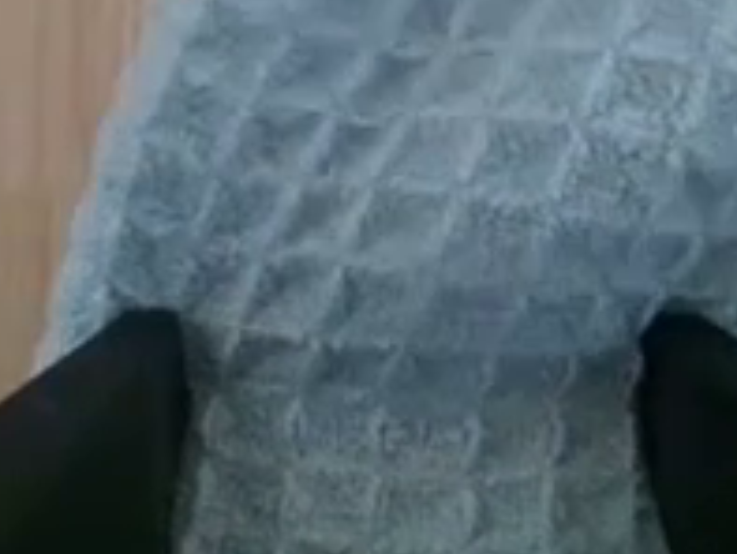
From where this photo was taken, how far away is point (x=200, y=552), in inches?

Approximately 4.3 in.

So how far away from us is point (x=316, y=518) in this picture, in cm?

11.1 cm, roughly.

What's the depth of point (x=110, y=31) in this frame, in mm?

Somewhere near 111 mm.

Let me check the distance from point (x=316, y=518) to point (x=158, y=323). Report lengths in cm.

Approximately 2.3 cm.

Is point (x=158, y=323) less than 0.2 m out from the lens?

yes

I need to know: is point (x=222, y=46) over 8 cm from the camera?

yes

